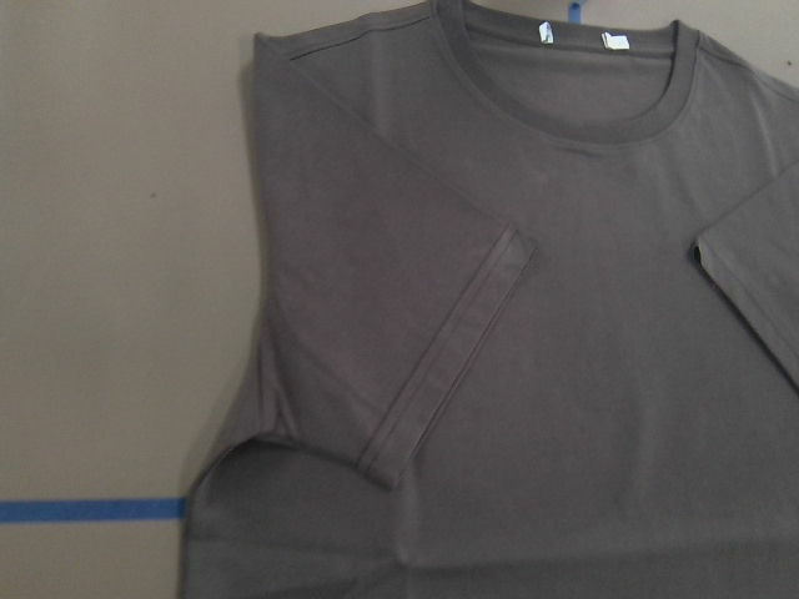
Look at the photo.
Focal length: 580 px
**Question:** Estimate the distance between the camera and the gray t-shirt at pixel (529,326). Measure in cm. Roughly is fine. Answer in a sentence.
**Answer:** From the viewpoint of this photo, the gray t-shirt at pixel (529,326) is 34 cm away.

